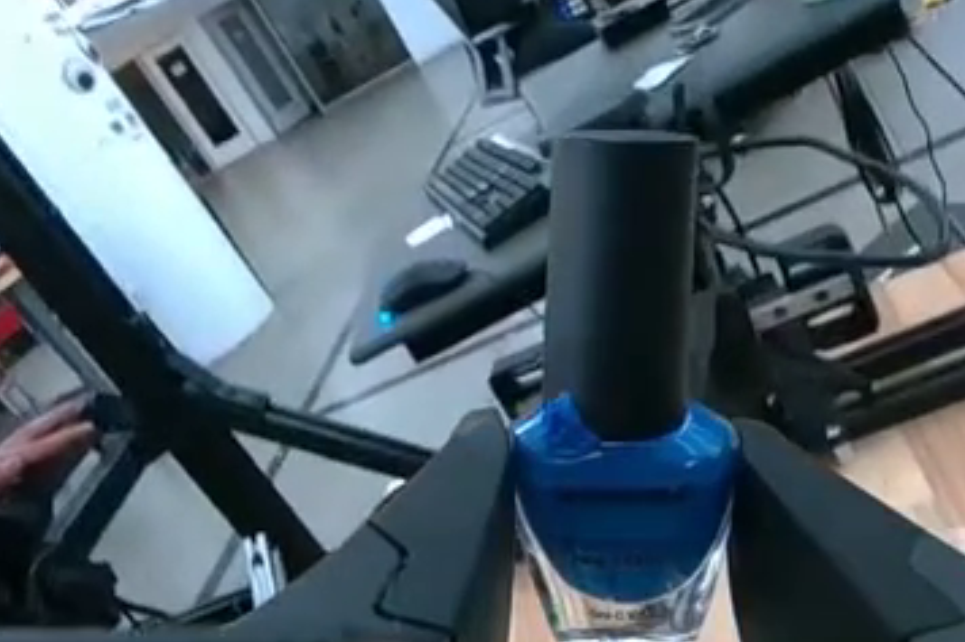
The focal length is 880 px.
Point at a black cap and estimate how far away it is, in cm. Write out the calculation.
Position in the image: (624, 177)
Edges: (614, 440), (626, 134)
Size in pixels = √((626 - 614)² + (440 - 134)²) = 306 px
Real size ≈ 3.1 cm
Depth = focal length · real size / size in pixels = 880 · 3.1 / 306 = 8.9 cm
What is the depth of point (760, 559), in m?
0.086
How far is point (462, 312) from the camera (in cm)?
102.2
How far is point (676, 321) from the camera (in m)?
0.090
